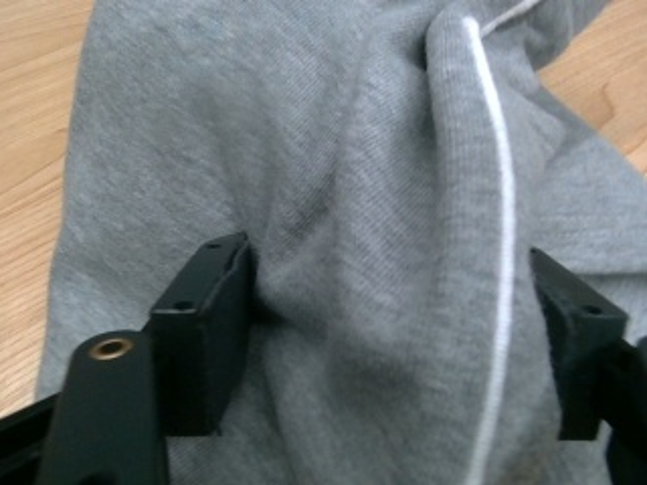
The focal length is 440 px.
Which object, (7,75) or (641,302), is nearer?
(641,302)

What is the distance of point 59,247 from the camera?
0.119m

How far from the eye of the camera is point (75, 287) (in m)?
0.109

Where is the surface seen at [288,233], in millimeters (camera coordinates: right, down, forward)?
(-8, -2, 97)

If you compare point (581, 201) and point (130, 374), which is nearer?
point (130, 374)

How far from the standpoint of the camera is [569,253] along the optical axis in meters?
0.115

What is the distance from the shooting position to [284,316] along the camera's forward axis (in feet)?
0.304

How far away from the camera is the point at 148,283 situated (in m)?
0.109

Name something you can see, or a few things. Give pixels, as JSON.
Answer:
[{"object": "white cord", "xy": [506, 217]}]

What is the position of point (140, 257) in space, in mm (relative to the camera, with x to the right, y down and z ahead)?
(-47, 4, 112)

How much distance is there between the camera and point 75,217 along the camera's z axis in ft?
0.397

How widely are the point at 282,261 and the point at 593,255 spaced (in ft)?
0.269

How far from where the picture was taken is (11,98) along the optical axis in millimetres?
170

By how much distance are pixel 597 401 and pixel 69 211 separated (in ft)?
0.435

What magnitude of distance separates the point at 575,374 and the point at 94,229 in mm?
115

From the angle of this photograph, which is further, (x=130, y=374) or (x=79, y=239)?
(x=79, y=239)

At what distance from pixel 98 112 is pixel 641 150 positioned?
18.5cm

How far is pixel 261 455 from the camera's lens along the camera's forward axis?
0.088 metres
